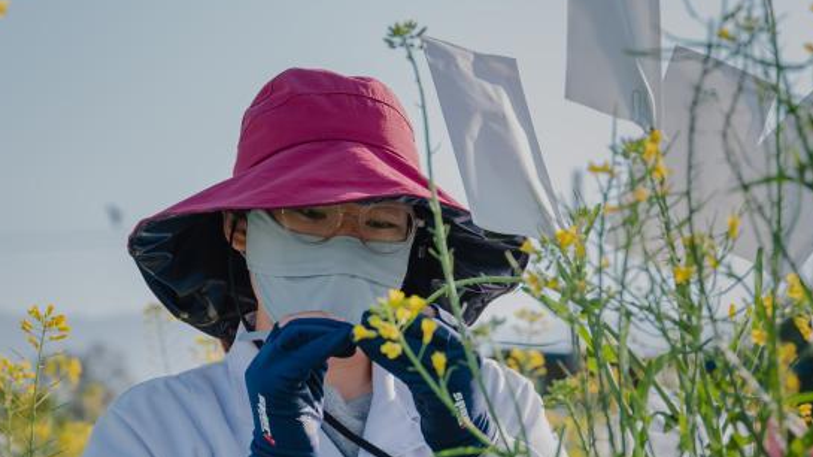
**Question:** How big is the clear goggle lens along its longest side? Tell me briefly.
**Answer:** I make the clear goggle lens about 0.14 m.

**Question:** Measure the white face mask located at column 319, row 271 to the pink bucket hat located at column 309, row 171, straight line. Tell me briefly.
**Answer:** My estimate is 0.10 m.

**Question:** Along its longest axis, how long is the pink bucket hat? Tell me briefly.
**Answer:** It's about 0.39 m long.

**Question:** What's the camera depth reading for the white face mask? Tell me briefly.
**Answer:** Somewhere near 1.91 m.

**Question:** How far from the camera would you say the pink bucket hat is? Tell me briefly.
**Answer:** It's 1.90 m away.

